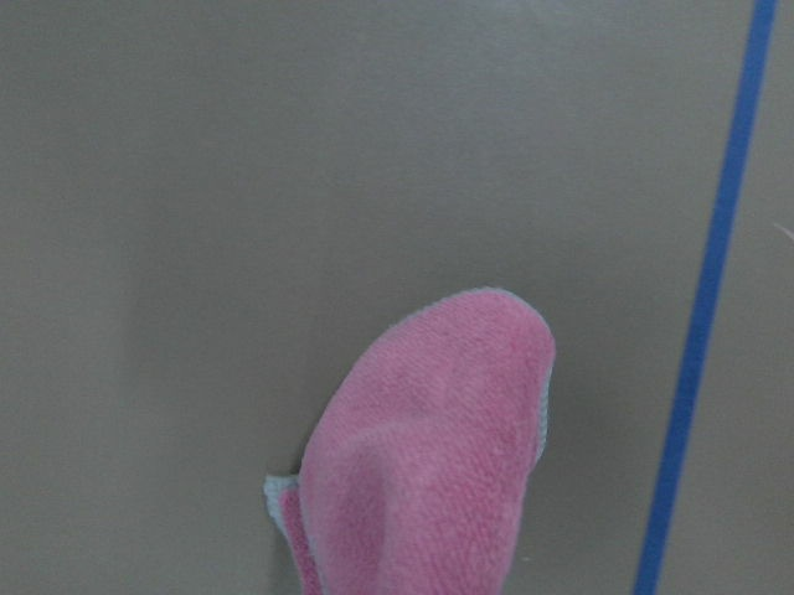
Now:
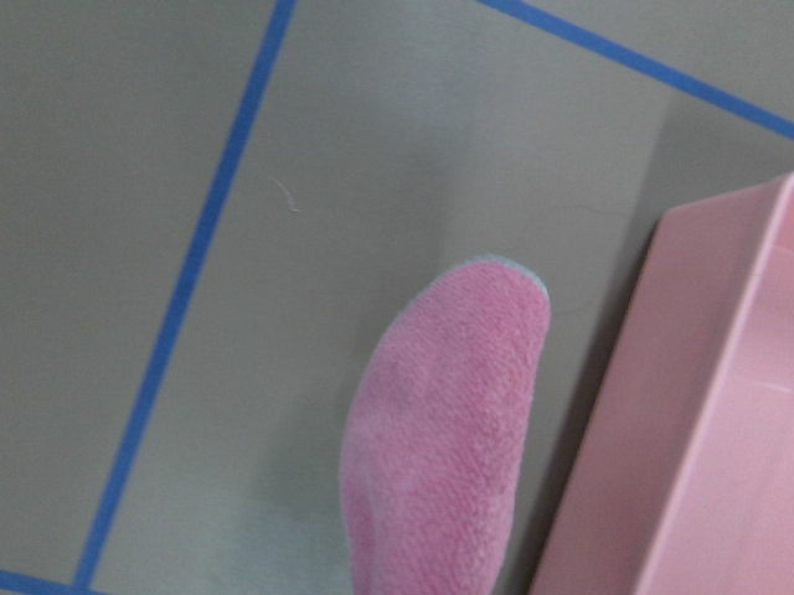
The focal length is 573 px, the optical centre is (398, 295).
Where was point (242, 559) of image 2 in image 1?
out of view
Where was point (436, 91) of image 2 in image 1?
out of view
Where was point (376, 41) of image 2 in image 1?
out of view
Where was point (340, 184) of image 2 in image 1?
out of view
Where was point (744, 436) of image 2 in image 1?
out of view
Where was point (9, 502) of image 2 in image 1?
out of view
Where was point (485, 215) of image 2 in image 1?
out of view
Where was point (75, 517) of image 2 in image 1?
out of view
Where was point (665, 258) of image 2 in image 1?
out of view
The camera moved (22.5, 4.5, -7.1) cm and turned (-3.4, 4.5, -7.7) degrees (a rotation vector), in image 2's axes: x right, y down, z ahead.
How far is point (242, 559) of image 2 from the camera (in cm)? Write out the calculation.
In image 1: out of view, so can't triangulate
Depth ≈ 34.2 cm
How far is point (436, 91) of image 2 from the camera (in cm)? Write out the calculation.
In image 1: out of view, so can't triangulate
Depth ≈ 33.5 cm
